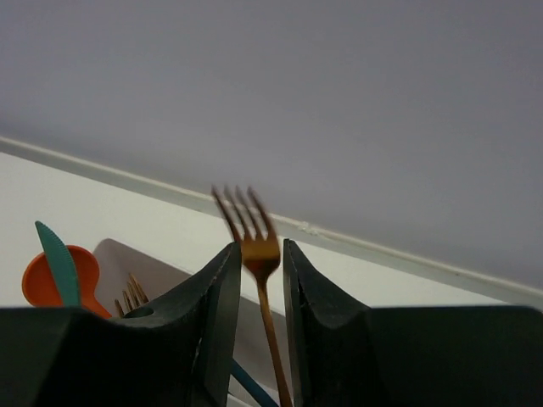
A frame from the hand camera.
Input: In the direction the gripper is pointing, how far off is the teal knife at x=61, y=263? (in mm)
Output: 19 millimeters
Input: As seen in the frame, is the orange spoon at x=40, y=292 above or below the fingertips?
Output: Below
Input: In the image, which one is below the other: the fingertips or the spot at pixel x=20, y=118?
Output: The fingertips
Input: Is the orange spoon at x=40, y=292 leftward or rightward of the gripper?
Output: Left
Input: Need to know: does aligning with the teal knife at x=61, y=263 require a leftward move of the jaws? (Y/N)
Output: Y
